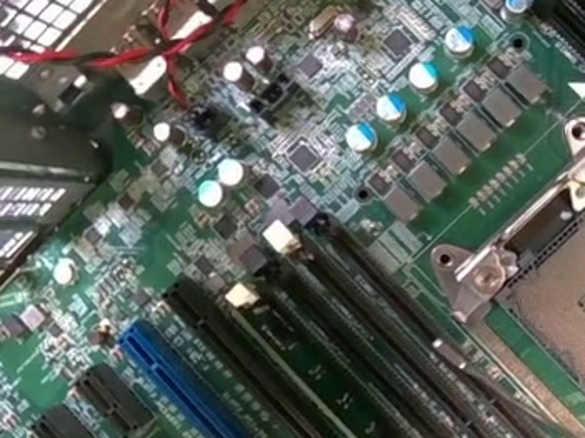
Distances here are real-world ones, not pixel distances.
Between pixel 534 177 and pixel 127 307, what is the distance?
137mm

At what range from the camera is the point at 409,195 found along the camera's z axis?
0.196 m

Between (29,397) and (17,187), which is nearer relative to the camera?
(17,187)

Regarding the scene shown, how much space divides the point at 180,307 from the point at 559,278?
11.6 centimetres

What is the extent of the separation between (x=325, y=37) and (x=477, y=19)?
4.8cm

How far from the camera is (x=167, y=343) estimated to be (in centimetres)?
21.9

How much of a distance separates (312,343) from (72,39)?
0.111m

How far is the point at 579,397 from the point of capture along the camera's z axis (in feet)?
0.630

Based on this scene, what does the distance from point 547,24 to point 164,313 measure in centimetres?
15.2

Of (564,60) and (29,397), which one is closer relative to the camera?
(564,60)

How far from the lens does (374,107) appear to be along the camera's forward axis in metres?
0.204

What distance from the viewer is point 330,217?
7.83 inches

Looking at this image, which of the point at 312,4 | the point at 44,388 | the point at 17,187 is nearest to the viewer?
the point at 17,187

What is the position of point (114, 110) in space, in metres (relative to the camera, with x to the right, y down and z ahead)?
(-0.054, -0.033, 0.209)

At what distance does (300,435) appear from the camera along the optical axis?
200 millimetres

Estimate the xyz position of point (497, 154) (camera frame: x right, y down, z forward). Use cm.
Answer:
(6.3, -2.0, 19.6)

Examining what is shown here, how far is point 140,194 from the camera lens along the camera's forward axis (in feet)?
0.725

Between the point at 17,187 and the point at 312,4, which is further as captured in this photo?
the point at 312,4

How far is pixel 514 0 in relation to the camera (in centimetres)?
18.7

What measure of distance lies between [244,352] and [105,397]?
47mm

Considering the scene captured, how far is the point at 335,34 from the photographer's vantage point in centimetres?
20.7

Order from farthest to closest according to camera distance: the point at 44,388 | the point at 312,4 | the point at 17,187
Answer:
the point at 44,388
the point at 312,4
the point at 17,187

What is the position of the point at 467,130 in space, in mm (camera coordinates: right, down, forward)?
(53, -26, 192)
